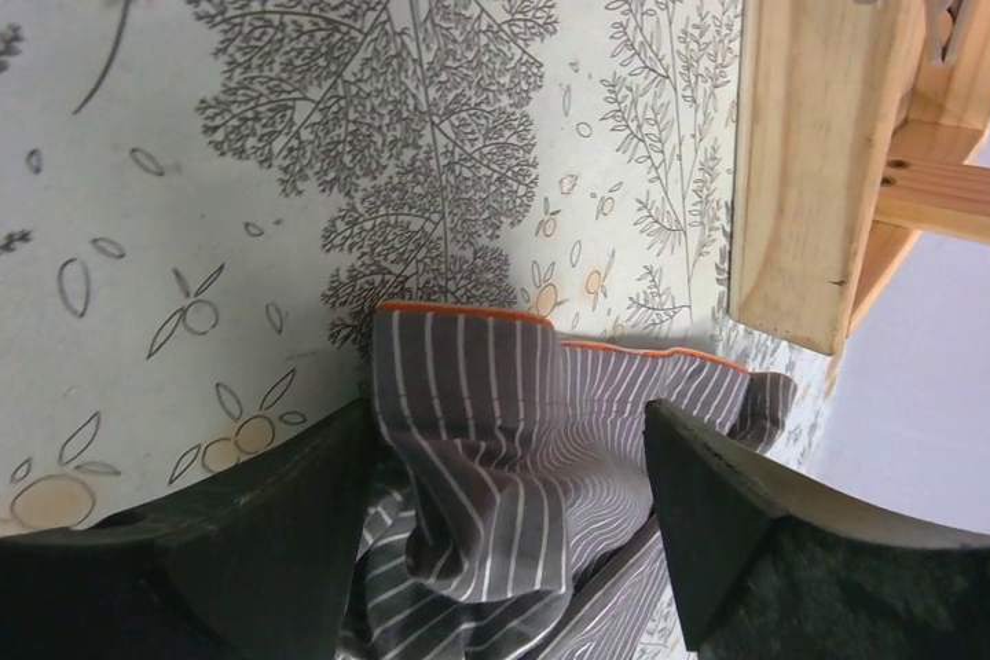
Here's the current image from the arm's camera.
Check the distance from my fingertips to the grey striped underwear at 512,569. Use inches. 1.5 inches.
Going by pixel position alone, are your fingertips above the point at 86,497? Yes.
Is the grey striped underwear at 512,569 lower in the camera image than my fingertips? Yes.
